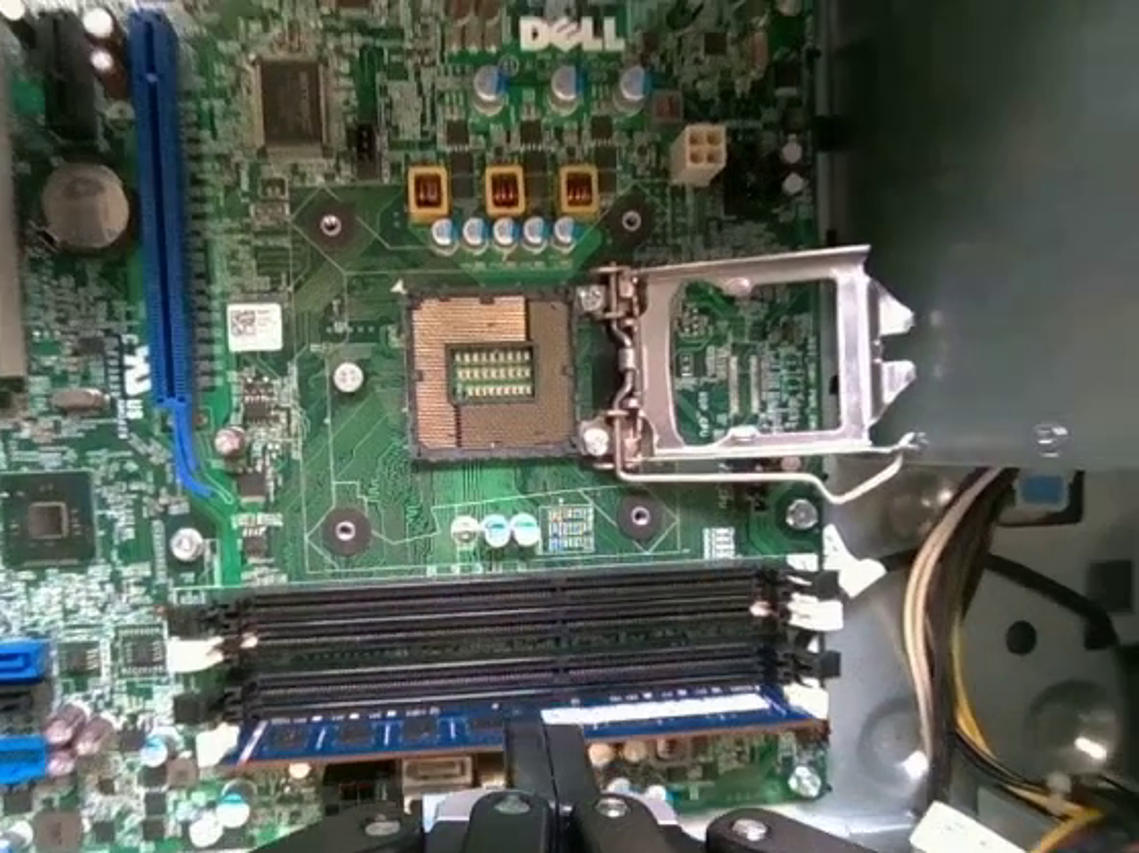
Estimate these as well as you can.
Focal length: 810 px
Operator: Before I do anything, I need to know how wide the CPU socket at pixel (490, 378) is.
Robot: 4.0 centimetres
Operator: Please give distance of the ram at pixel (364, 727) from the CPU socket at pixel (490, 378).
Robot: 9.0 centimetres
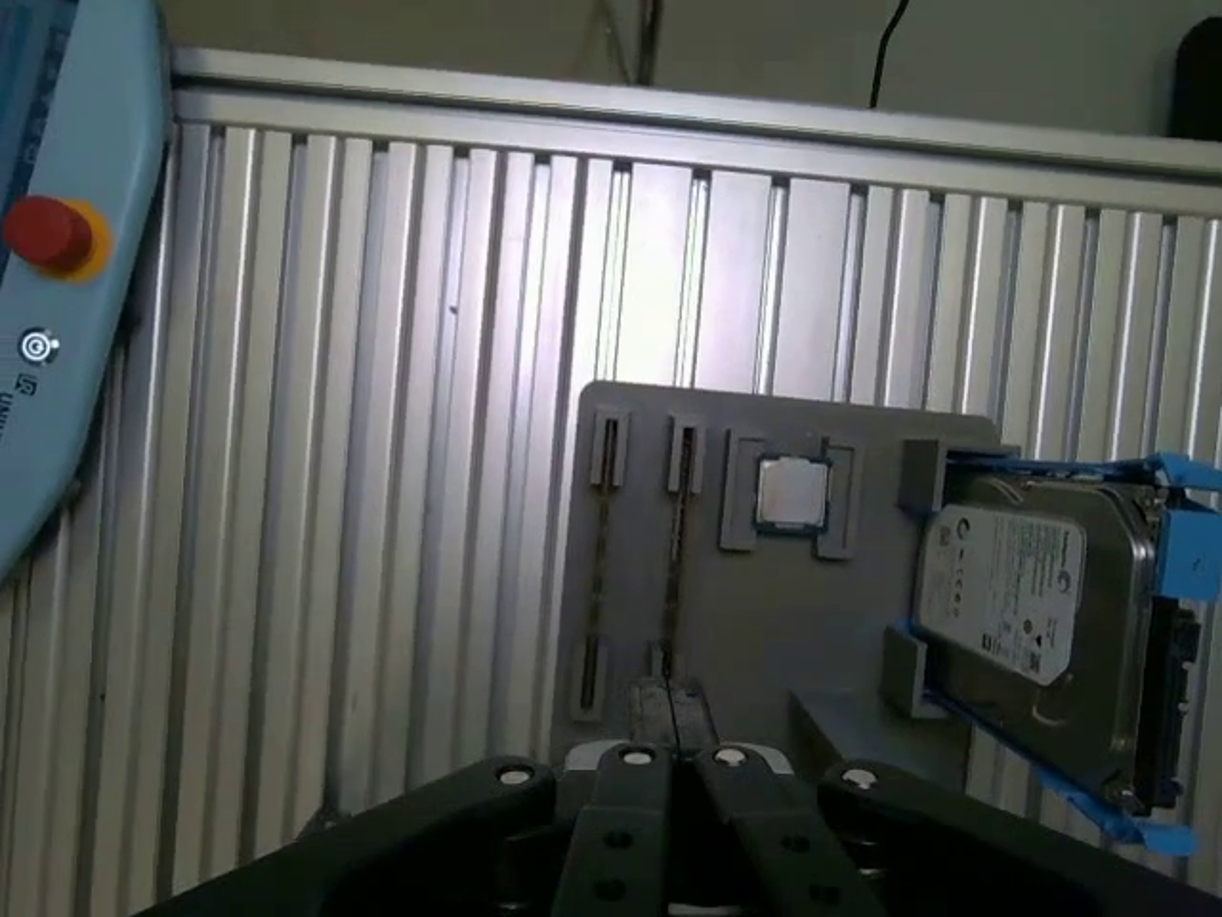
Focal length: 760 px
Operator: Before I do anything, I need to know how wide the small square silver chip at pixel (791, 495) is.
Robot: 3.4 centimetres
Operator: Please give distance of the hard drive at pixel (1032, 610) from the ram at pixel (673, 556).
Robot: 15.4 centimetres
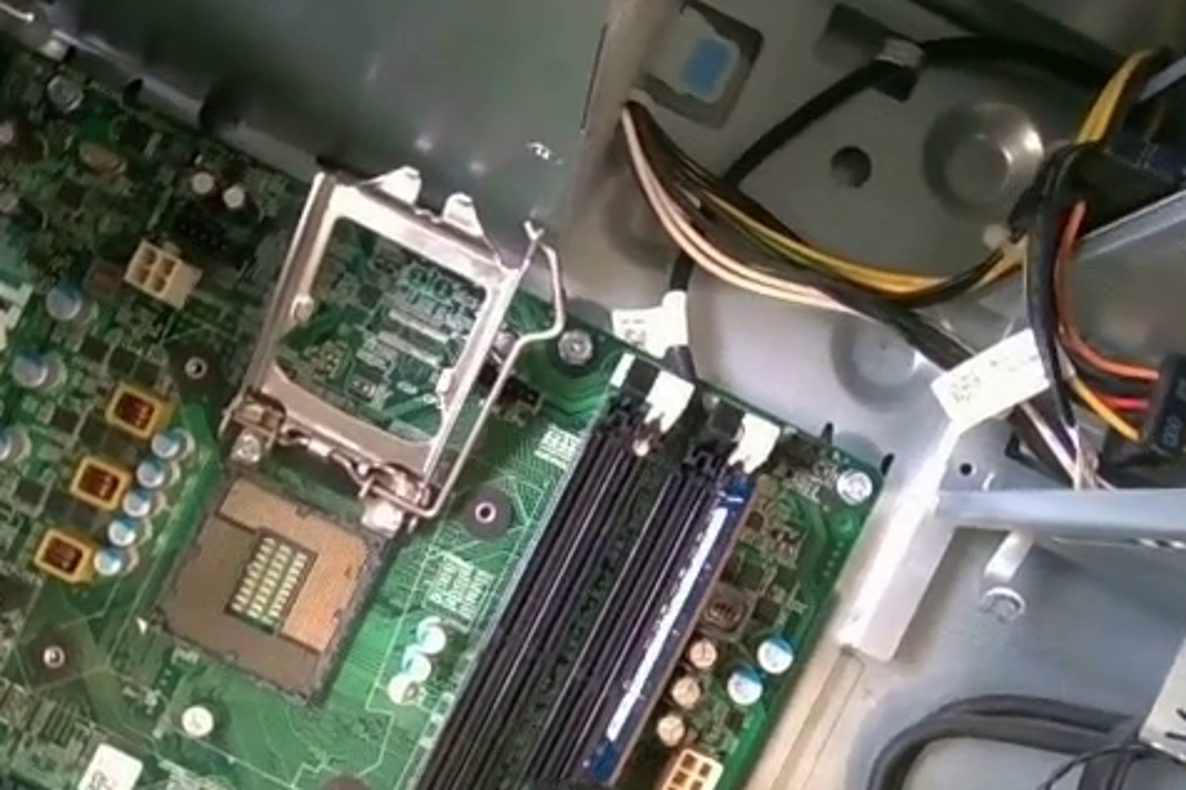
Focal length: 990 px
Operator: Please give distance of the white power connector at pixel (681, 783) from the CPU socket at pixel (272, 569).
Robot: 10.4 centimetres
